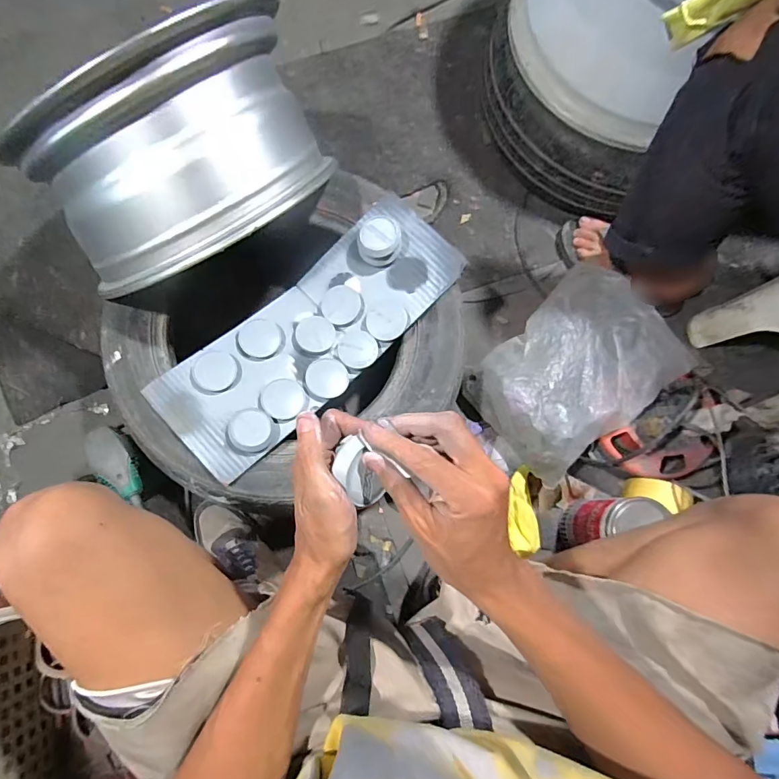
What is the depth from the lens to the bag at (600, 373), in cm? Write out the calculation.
Edges: (500, 437), (650, 305)
True span parallel to the image plane ≈ 32.8 cm
Span in pixels = √((650 - 500)² + (437 - 305)²) = 200 px
Focal length ≈ 420 px
Depth = focal length · true span / span in pixels = 420 · 32.8 / 200 = 68.9 cm
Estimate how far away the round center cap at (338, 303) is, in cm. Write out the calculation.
Edges: (319, 306), (362, 306)
True span parallel to the image plane ≈ 6.4 cm
Span in pixels = 362 - 319 = 43 px
Depth = focal length · true span / span in pixels = 420 · 6.4 / 43 = 62.5 cm
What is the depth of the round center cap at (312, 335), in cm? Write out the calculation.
Edges: (293, 335), (336, 335)
True span parallel to the image plane ≈ 6.3 cm
Span in pixels = 336 - 293 = 43 px
Depth = focal length · true span / span in pixels = 420 · 6.3 / 43 = 61.5 cm
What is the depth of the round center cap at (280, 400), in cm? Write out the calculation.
Edges: (259, 400), (307, 400)
True span parallel to the image plane ≈ 6.7 cm
Span in pixels = 307 - 259 = 48 px
Depth = focal length · true span / span in pixels = 420 · 6.7 / 48 = 58.6 cm
